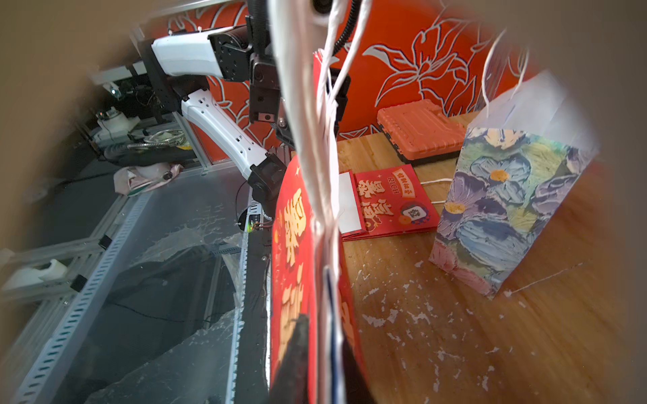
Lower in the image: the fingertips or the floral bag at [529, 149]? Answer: the fingertips
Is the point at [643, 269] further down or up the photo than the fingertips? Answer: up
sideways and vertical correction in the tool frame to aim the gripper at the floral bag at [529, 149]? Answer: 23.0 cm to the right, 2.1 cm up
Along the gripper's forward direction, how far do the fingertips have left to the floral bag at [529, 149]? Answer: roughly 18.2 cm
